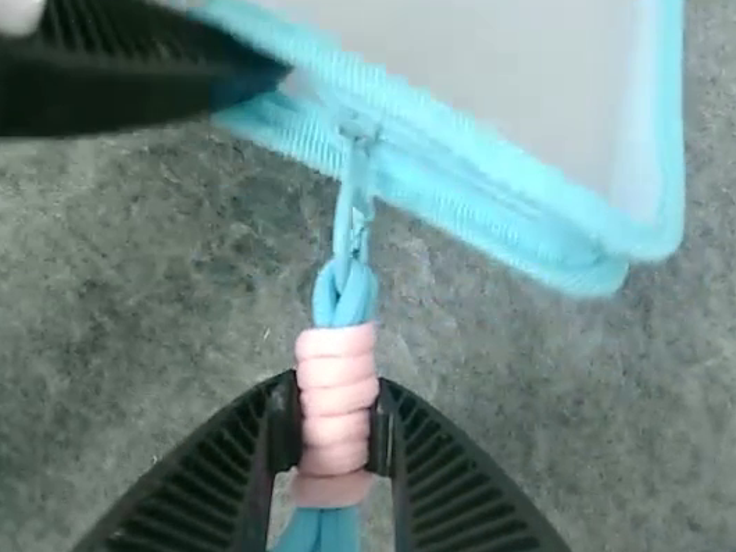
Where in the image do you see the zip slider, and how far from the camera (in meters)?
(357, 157), 0.162 meters

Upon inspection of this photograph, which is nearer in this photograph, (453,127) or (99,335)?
(453,127)

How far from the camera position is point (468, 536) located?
0.088 meters

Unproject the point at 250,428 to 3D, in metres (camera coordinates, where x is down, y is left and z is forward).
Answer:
(0.028, 0.021, 0.113)

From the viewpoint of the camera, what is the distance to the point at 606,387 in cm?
24.3

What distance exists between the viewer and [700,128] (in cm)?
26.7

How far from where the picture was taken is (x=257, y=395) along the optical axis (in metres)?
0.123

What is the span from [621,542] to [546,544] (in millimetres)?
176

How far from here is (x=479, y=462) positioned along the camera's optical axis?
0.104 metres

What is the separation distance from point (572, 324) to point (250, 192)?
5.34 inches

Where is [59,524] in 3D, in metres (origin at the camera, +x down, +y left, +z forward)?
(0.086, 0.106, 0.215)

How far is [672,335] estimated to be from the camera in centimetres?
25.0

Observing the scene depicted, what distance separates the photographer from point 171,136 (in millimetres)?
241

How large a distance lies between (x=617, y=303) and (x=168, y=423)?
178 millimetres

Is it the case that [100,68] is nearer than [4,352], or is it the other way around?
[100,68]

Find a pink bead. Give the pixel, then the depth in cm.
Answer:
(333, 402), 12.5 cm

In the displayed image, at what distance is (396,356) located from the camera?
236 mm

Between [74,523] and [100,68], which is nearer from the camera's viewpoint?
[100,68]

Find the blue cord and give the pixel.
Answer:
(343, 288)

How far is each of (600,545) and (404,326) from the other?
110 millimetres
